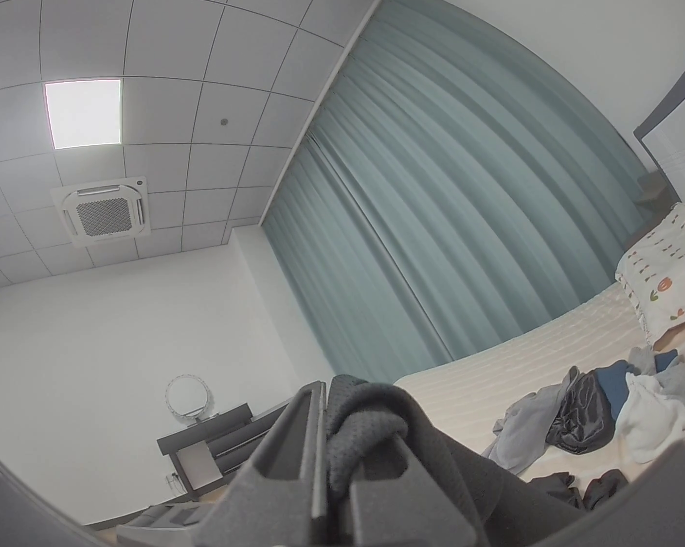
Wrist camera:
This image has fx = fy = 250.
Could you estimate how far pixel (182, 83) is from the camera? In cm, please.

about 134.1 cm

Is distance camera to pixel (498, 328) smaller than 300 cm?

yep

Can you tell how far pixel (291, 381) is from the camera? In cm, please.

about 295.3 cm

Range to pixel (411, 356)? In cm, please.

about 210.2 cm

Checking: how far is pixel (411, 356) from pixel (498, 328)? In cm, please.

about 80.7 cm

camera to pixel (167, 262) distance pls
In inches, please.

about 116.8 in

